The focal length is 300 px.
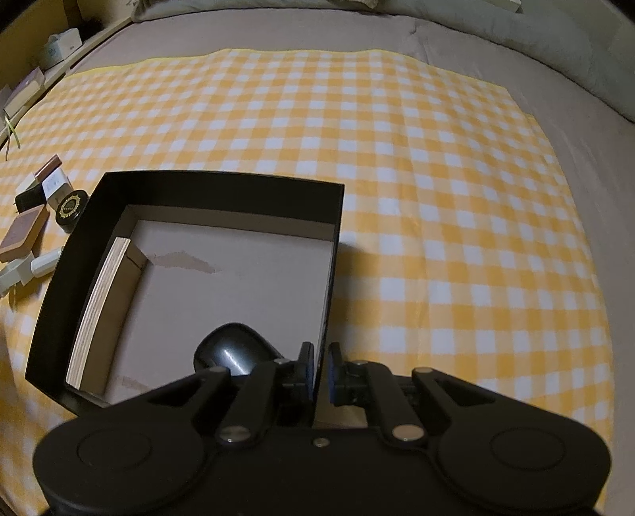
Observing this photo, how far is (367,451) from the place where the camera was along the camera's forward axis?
0.166ft

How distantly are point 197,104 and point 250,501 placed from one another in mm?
421

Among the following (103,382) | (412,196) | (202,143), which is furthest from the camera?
(202,143)

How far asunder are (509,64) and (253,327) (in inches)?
30.21

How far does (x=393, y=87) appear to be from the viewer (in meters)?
0.339

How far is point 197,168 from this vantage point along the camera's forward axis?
0.900 ft

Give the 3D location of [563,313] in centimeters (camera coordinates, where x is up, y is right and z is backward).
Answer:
(-3.7, 23.3, -21.8)

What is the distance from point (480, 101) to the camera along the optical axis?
35.5cm

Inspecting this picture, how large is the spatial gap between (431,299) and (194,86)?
425 mm

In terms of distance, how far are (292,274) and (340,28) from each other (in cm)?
56.4

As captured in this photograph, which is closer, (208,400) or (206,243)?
(208,400)

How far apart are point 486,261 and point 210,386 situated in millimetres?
246

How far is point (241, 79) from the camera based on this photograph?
349mm

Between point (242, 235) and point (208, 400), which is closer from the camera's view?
point (208, 400)

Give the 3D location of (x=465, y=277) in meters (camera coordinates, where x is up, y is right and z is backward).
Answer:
(-0.002, 0.119, -0.230)

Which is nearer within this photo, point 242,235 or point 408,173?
point 242,235

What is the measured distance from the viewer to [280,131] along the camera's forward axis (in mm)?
297

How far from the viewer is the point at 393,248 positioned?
9.36 inches

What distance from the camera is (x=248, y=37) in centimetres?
42.6

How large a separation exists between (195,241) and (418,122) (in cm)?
28.2

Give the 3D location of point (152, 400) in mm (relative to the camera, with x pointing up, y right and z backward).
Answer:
(-31, -43, -60)

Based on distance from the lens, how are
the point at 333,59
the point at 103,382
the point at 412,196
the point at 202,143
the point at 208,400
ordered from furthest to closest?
the point at 333,59 > the point at 202,143 > the point at 412,196 > the point at 103,382 > the point at 208,400

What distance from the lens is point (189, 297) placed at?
0.697 feet
